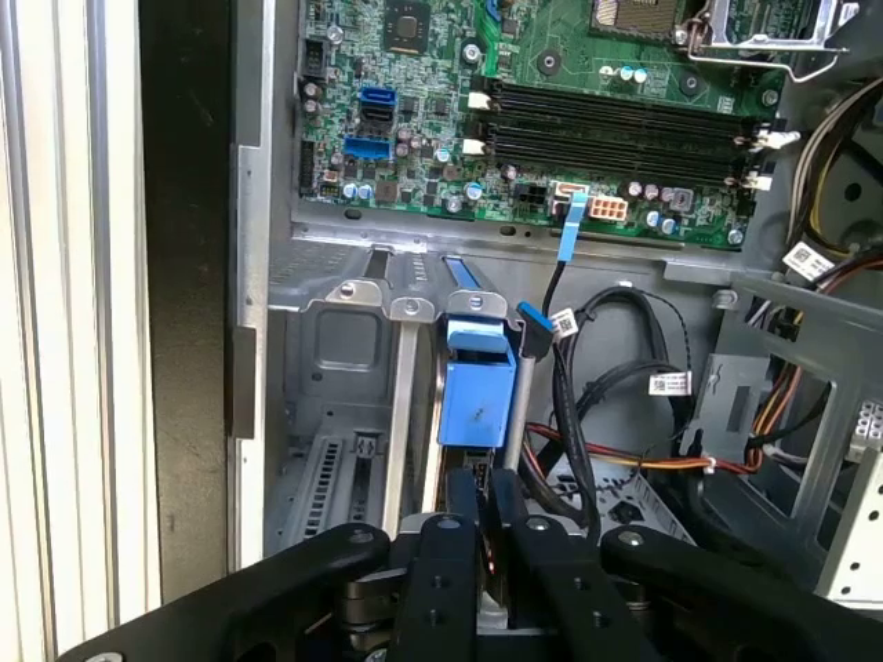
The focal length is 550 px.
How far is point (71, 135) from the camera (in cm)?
28.2
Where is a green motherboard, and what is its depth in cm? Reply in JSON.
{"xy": [451, 109], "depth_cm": 27.7}
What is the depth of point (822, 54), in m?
0.260
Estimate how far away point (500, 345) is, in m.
0.158
